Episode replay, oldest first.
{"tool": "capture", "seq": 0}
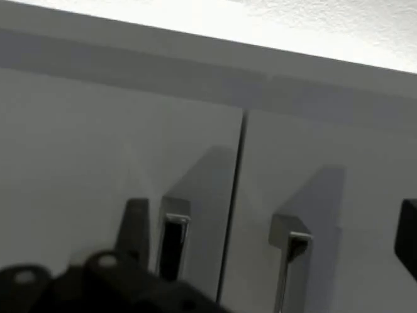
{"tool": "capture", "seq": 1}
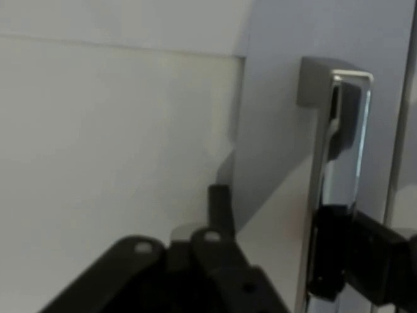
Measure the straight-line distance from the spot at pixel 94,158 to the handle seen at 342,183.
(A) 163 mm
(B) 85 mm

B

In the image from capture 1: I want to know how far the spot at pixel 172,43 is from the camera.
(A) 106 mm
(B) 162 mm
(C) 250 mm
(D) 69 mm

B

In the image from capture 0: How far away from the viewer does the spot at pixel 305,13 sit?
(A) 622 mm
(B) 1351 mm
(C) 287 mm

A

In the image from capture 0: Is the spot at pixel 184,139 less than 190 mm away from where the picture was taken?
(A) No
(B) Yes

A

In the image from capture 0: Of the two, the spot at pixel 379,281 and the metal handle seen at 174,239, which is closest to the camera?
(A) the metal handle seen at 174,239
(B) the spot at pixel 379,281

A

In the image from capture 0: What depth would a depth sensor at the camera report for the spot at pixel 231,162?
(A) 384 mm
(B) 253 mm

B

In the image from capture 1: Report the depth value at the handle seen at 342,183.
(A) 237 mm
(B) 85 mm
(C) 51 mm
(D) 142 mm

D

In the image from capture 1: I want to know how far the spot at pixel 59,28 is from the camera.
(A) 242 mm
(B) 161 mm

B

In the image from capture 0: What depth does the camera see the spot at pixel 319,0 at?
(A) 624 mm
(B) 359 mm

A

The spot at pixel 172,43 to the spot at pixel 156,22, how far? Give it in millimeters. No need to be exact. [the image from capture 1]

9 mm

